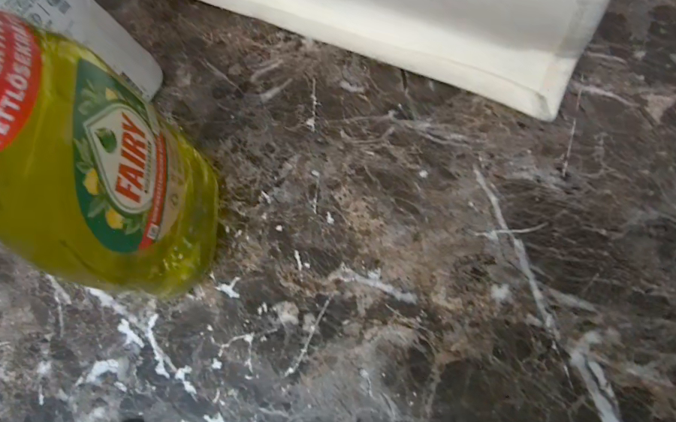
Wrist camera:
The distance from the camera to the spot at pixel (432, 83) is 29.9 cm.
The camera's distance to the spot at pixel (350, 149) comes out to 29.5 cm.
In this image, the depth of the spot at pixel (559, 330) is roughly 25.3 cm.
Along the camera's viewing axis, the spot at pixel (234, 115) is 31.4 cm out.
